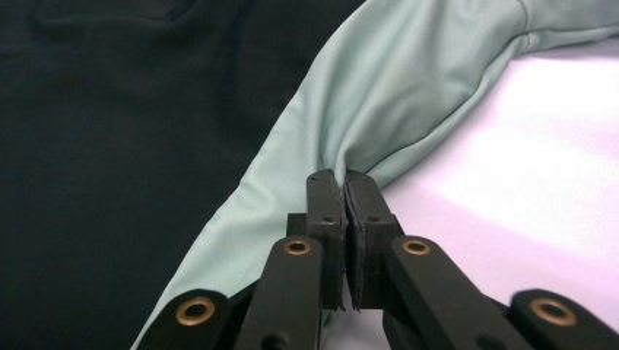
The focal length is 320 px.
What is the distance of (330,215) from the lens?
78 millimetres

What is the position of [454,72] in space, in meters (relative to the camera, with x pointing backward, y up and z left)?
(-0.128, 0.042, -0.059)

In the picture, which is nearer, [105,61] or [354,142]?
[354,142]

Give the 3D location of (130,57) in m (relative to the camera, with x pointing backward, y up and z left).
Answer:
(-0.195, 0.073, 0.110)

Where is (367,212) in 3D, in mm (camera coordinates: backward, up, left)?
(-78, -9, -14)

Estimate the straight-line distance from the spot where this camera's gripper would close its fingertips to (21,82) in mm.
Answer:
221

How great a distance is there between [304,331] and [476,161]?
110 mm

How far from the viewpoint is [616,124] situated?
13.2cm

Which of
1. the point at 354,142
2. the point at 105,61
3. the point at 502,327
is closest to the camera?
the point at 502,327

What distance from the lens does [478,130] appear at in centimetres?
12.9

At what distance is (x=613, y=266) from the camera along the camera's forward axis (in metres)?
0.11

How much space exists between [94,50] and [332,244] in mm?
215

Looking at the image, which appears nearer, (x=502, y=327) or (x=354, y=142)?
(x=502, y=327)

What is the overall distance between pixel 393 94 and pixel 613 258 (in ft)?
0.32

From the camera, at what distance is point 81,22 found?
0.701 feet

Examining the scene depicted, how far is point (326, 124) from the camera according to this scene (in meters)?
0.12

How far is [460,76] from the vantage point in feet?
0.42

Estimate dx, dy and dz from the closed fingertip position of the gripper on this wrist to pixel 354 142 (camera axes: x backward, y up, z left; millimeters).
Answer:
(5, 18, -7)

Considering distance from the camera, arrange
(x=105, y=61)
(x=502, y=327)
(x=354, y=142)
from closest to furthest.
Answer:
(x=502, y=327), (x=354, y=142), (x=105, y=61)

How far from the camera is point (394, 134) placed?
0.12 m

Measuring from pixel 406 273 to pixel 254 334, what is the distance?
3.0 centimetres

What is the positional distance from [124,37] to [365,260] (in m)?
0.21

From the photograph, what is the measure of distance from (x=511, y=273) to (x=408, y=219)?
0.04 meters

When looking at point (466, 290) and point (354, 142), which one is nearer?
point (466, 290)

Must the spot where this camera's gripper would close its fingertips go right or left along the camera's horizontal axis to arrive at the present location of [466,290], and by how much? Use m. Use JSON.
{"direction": "right", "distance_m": 0.019}

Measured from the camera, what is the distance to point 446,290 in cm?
5.5

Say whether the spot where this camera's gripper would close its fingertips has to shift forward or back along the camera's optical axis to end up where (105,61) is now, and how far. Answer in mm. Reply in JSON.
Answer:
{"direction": "forward", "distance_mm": 85}
